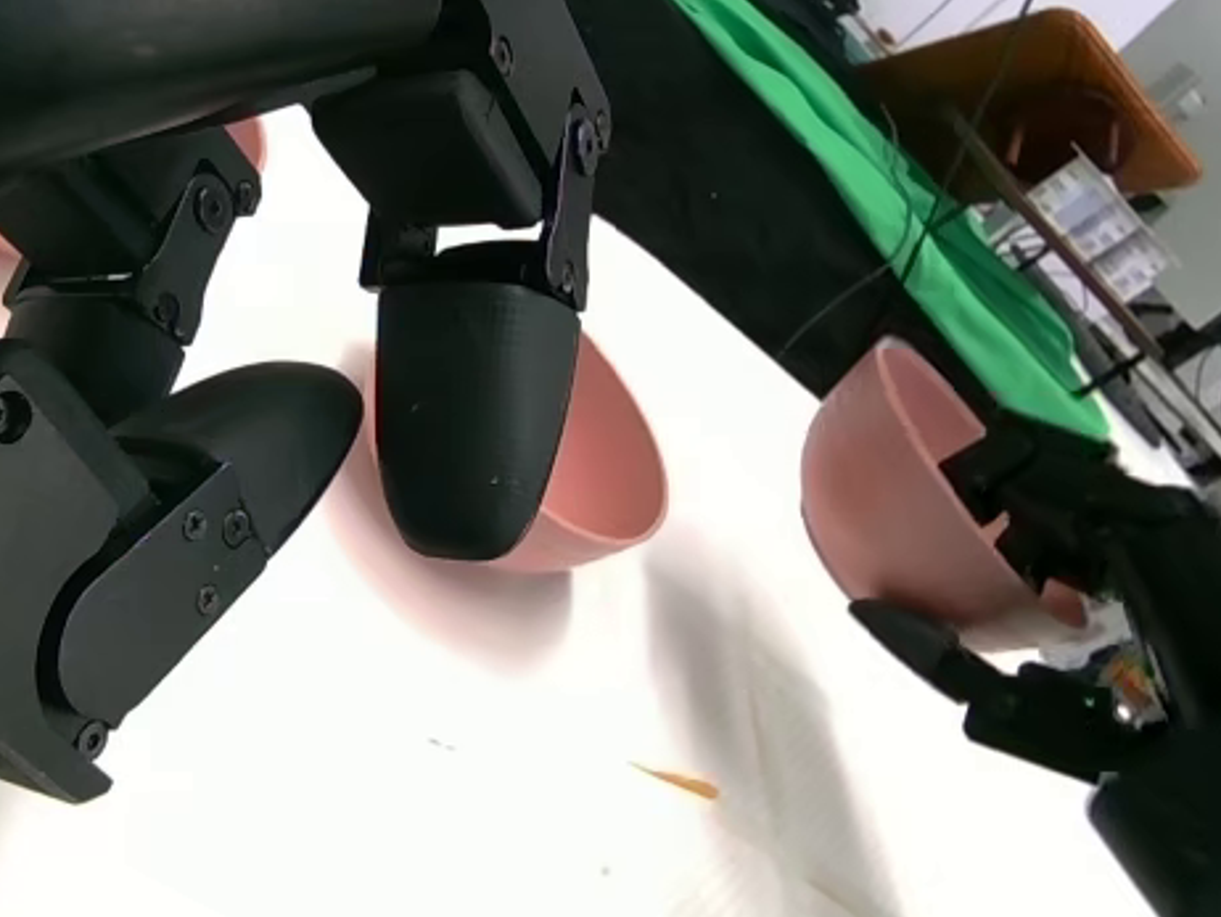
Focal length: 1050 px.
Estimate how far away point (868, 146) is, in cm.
100.5
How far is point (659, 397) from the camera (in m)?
0.559
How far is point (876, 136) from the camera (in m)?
1.094
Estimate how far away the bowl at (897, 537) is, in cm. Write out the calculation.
Physical size ≈ 10.1 cm
Edge pixels: (839, 385), (993, 649)
Apparent size = sqrt((993 - 839)^2 + (649 - 385)^2) = 306 px
Depth = focal length * physical size / apparent size = 1050 * 10.1 / 306 = 34.7 cm
